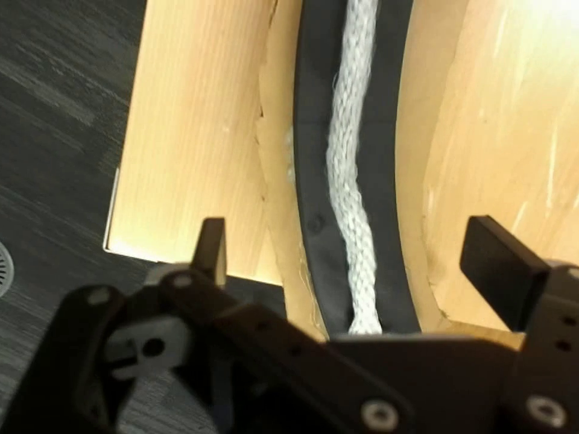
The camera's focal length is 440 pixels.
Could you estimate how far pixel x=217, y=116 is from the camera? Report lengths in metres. 0.351 metres
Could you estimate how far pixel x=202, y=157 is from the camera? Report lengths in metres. 0.358 metres
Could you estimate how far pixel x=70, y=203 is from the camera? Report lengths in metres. 1.256 metres
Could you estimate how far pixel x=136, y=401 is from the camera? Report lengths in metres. 1.361 metres
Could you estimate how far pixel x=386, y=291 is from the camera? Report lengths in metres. 0.315 metres
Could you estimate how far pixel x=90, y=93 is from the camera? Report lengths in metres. 1.196 metres
